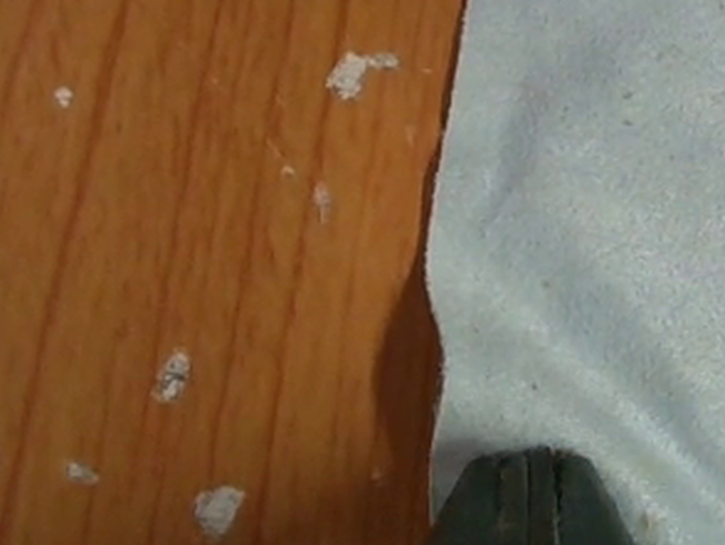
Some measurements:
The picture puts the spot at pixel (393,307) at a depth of 10.1 centimetres.
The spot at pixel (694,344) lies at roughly 9.9 centimetres from the camera.
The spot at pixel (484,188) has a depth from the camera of 10.0 centimetres.
